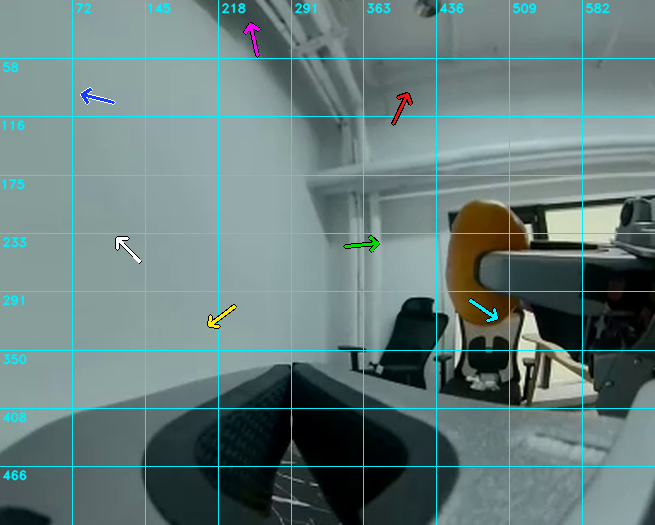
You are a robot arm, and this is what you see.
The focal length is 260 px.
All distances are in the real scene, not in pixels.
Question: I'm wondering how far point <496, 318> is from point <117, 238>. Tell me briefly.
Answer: Looks like 96.5 cm.

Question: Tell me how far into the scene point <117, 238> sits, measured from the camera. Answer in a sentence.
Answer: That's 68.6 cm.

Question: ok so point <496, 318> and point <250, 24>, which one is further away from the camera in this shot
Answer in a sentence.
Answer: Point <250, 24> sits farther back.

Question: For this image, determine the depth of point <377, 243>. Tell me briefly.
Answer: Roughly 222.0 cm from the viewpoint.

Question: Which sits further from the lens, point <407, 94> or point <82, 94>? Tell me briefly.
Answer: Looks like point <407, 94>.

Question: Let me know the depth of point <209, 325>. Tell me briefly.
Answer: 108.8 cm.

